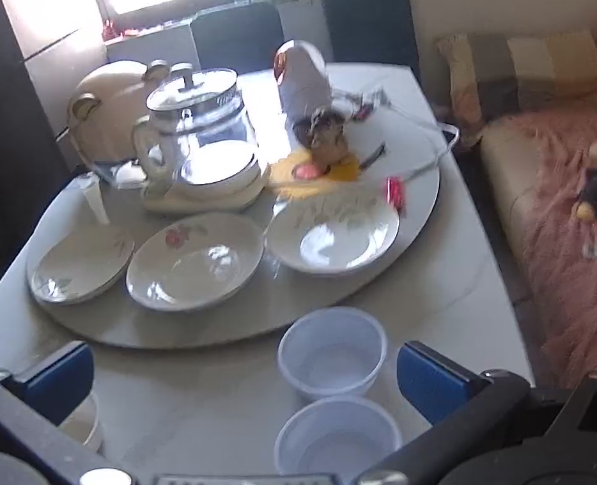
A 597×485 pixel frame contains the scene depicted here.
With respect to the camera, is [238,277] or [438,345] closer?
[438,345]

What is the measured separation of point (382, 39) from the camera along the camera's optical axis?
174.7 centimetres

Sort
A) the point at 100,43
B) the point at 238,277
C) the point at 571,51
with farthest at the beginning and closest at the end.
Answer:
the point at 100,43 > the point at 571,51 > the point at 238,277

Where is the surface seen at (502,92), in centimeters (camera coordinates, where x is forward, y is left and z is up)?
(163.0, -78.9, 56.1)

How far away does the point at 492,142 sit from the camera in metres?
1.56

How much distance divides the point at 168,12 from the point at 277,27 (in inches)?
23.07

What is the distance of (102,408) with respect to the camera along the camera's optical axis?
0.53 meters

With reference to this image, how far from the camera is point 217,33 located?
166.2 centimetres

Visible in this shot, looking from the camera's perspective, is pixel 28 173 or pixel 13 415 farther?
pixel 28 173

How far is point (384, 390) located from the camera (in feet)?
1.60

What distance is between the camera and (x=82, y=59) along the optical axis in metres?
1.74

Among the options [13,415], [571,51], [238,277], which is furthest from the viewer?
[571,51]

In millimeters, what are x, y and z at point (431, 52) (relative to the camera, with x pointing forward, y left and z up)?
(1808, -566, 780)

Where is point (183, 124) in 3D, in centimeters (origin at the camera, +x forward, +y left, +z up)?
(66.5, 16.6, 17.3)

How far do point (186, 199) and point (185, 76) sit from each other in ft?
0.66

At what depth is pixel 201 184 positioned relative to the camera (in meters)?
0.73

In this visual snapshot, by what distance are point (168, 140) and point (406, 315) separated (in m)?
0.42

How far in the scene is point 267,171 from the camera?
2.646 feet

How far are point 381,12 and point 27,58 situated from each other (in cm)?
136.4

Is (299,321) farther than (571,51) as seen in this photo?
No

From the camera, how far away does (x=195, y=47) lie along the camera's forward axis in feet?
5.56

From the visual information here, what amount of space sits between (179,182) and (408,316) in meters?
0.42

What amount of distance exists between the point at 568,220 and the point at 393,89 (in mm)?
584
